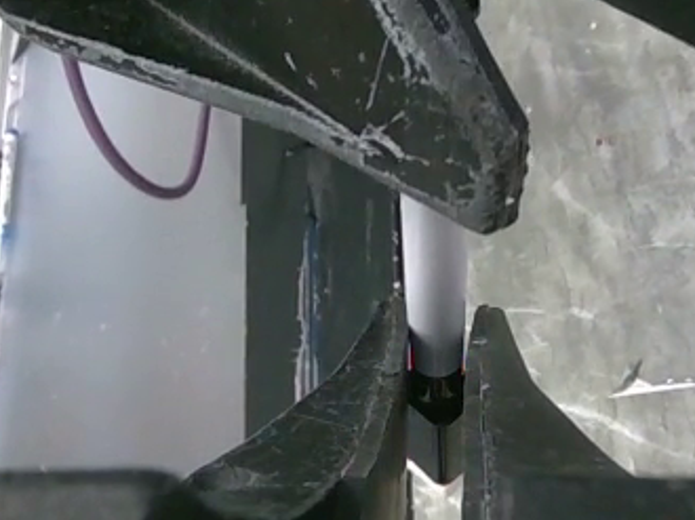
pixel column 163, row 97 observed depth: 60.1 cm
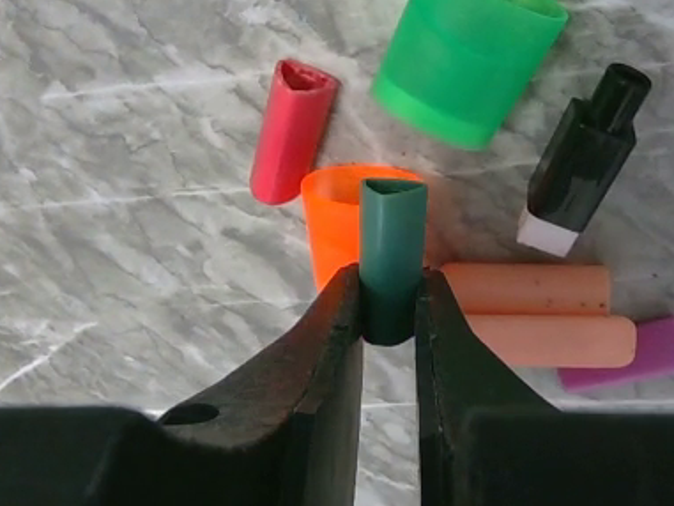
pixel column 223, row 414 observed depth: 7.7 cm
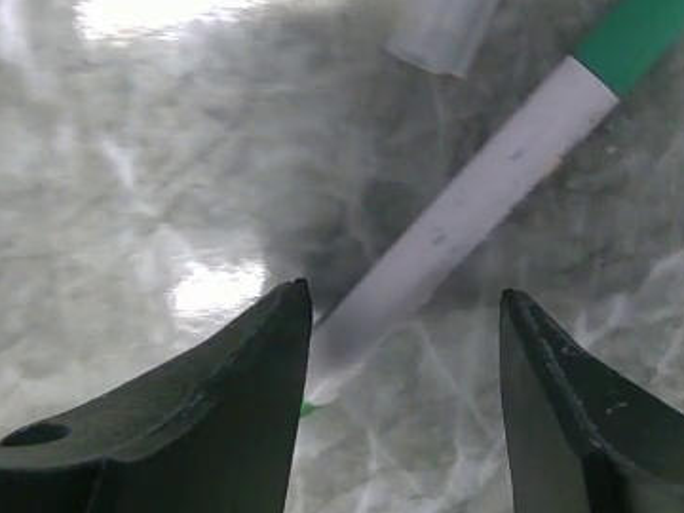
pixel column 358, row 379 observed depth: 16.9 cm
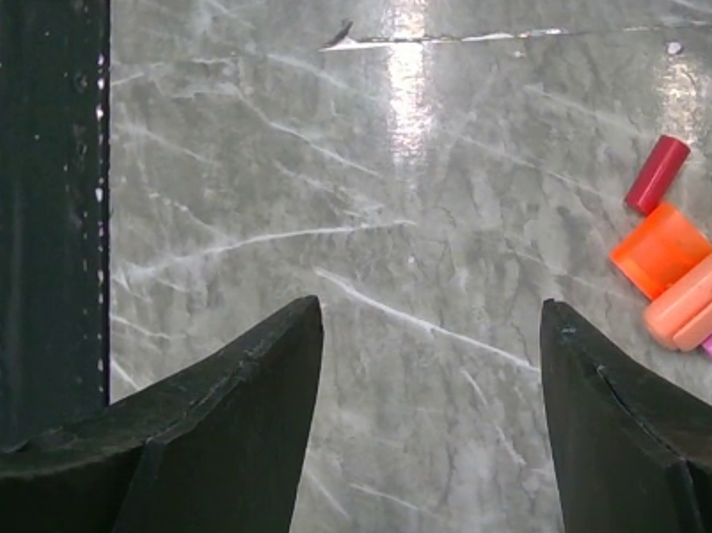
pixel column 356, row 84 observed depth: 30.2 cm
